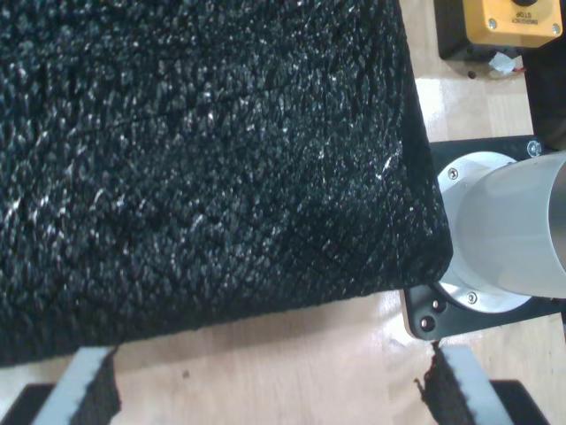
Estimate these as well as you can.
Check whether the distance from the camera to the yellow button box near column 513, row 27 is below 0.2 m. Reply YES or NO. NO
Check whether the distance from the camera to the point at column 332, row 200 is below 0.13 m. Reply YES or NO. NO
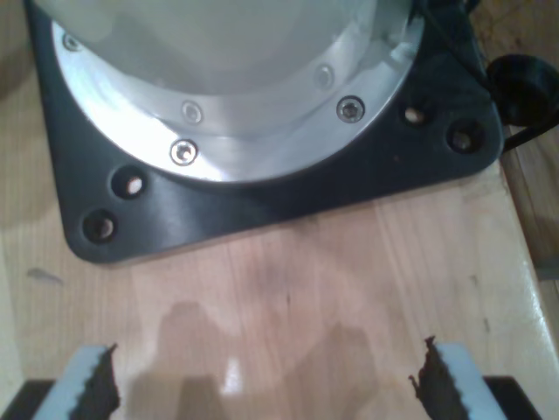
Check whether the distance from the camera to the black base plate near column 263, row 187 is below 0.42 m. Reply YES or NO. YES
Check whether the distance from the camera to the black knob near column 524, row 87 is below 0.07 m. Reply YES or NO. NO
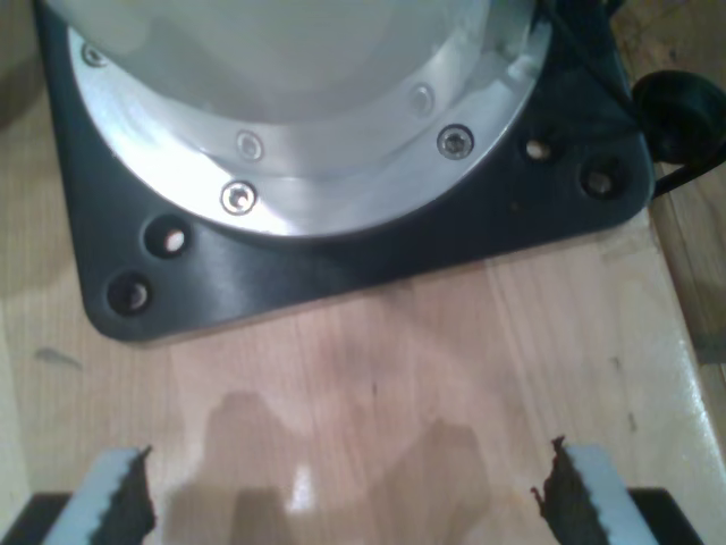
Check whether the distance from the camera to the black arm base plate near column 340, row 274 is below 0.11 m. Reply YES or NO. NO
Check whether the distance from the camera to the point at column 141, row 92 is below 0.1 m. Reply YES or NO. NO
